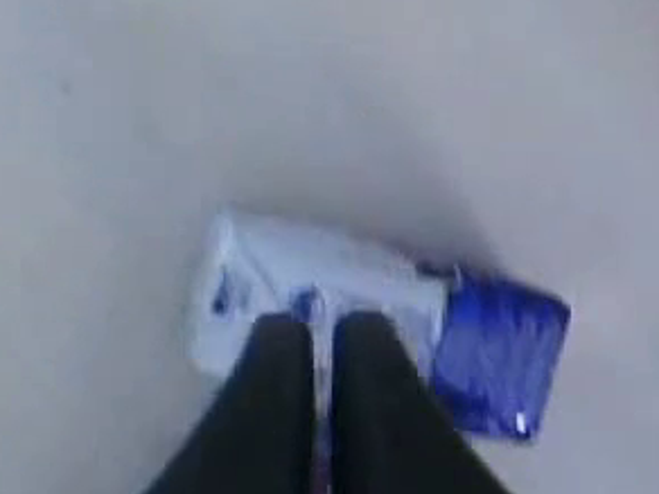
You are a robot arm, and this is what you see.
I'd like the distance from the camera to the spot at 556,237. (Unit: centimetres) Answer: around 36.7cm
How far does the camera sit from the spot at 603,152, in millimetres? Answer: around 365mm
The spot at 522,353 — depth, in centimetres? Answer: around 31.5cm
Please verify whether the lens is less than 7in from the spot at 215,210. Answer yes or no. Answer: no
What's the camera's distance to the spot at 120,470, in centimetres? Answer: around 35.7cm
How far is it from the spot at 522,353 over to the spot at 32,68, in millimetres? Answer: around 167mm
